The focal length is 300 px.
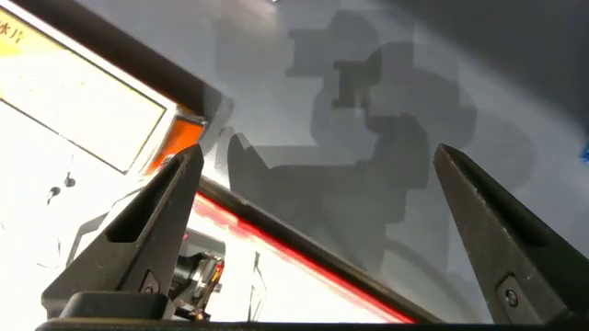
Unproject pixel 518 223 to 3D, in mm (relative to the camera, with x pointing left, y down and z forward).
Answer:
(-61, 16, 81)

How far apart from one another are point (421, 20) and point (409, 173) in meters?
0.087

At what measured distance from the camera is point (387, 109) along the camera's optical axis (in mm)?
173

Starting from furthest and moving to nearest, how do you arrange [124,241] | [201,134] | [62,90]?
[201,134] → [62,90] → [124,241]

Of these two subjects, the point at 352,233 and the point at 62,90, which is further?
the point at 352,233

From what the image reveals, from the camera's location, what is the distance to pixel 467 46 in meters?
0.170

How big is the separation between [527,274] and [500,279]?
12mm

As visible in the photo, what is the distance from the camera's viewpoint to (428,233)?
0.589 ft

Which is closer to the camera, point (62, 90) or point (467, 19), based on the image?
point (62, 90)

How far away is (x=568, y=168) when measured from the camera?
0.181 m

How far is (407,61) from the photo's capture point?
17.1 cm

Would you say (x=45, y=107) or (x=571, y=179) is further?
(x=571, y=179)

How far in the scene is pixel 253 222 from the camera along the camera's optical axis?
0.563 feet

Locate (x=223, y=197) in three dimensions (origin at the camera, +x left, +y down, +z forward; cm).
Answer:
(3.9, 1.8, 17.0)

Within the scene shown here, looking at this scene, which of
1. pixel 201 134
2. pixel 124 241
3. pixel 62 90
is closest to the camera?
pixel 124 241

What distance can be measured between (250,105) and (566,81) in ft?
0.601

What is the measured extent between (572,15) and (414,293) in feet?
0.602

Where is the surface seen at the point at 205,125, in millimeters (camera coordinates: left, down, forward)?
(48, -22, 166)

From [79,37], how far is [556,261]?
0.699 ft

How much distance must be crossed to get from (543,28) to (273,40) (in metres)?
0.154

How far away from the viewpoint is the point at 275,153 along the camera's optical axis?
0.171 metres

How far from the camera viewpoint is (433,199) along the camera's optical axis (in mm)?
179

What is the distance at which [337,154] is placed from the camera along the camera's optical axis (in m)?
0.173
